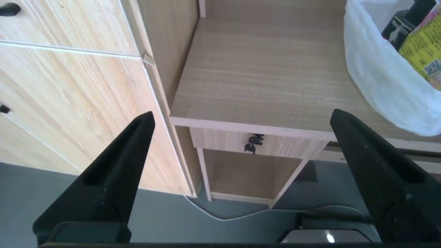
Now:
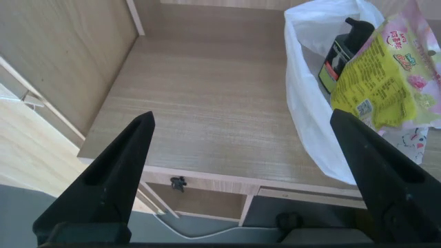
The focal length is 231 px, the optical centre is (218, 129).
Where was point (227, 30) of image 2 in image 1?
[279, 14]
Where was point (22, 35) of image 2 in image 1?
[150, 0]
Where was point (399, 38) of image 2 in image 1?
out of view
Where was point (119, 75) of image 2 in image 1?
[191, 50]
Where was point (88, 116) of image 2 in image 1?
[171, 84]
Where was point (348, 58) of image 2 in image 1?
[409, 30]
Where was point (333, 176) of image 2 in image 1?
[405, 127]
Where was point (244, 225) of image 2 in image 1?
[274, 207]
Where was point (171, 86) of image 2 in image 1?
[241, 59]
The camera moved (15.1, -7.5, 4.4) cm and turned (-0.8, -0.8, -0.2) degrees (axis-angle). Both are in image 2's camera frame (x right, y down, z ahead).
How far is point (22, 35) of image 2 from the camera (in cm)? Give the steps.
Same point in image 1: (150, 0)
Lens distortion: small
Corrected for the turn = (150, 0) rotated by (0.8, 0.8, 0.2) degrees = (153, -4)
Shift in x = 153 − 22 = 131 px
Pixels from centre = 153 − 218 = -65 px
Depth = (focal length × move right − pixels from centre × move ahead) / shift = (231 × 15.1 − (-65) × 4.4) / 131 = (3488.1 − (-286)) / 131 = 3774.1 / 131 = 28.8 cm
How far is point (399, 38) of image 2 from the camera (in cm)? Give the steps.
Same point in image 1: out of view, so can't triangulate
Estimated depth ≈ 28.9 cm
